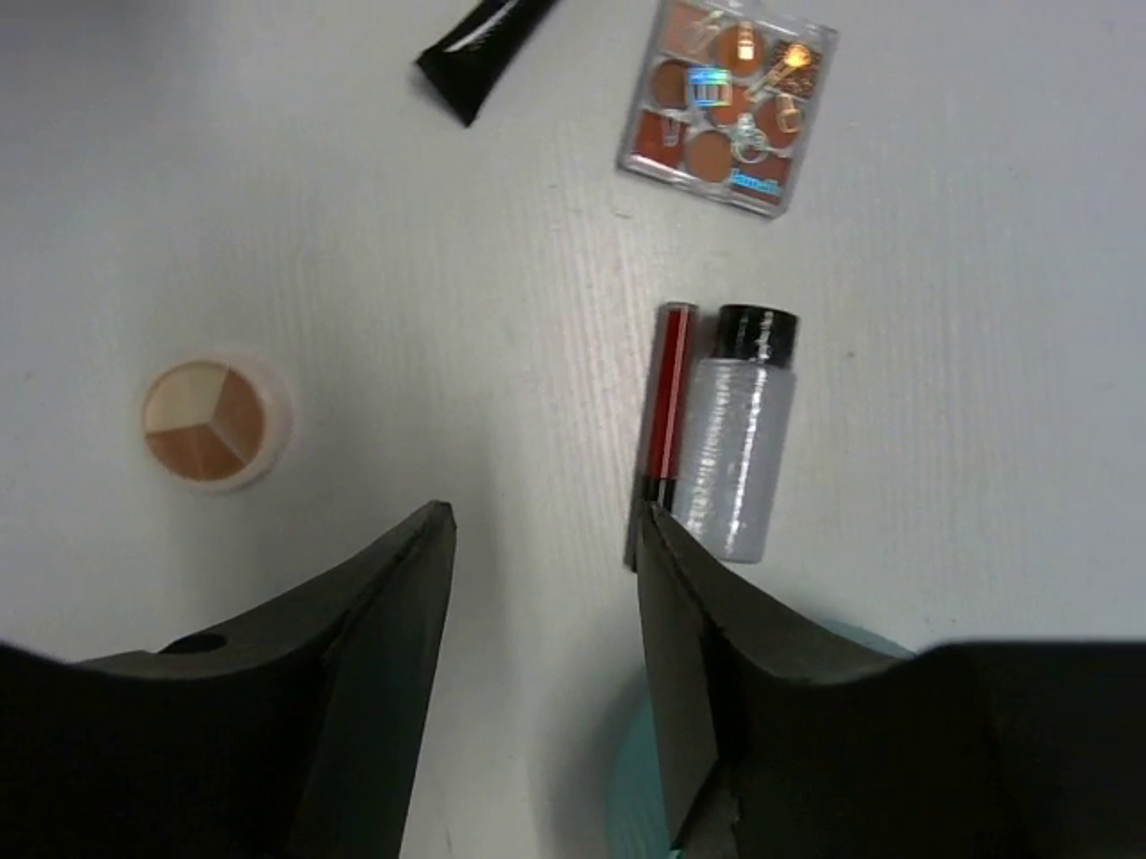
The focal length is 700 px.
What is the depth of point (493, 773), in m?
0.278
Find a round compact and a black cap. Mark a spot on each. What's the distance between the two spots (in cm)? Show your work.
Round compact: at (217, 412), depth ≈ 24.0 cm
Black cap: at (754, 331), depth ≈ 24.4 cm
Gap across the image ≈ 18.8 cm
Depth gap = 24.4 − 24.0 = 0.4 cm
Distance = √(gap across the image² + depth gap²) = √(18.8² + 0.4²) = 18.8 cm
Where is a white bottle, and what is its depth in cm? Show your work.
Location: (742, 392)
Opposite edges: (686, 423), (783, 441)
Size in pixels = √((783 − 686)² + (441 − 423)²) = 99 px
Physical size ≈ 3.5 cm
Distance from the camera = focal length × physical size ÷ size in pixels = 700 × 3.5 ÷ 99 = 24.7 cm
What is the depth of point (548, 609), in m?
0.275
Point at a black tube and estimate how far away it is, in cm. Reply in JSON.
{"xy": [462, 67], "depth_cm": 24.0}
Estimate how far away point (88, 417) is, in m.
0.249
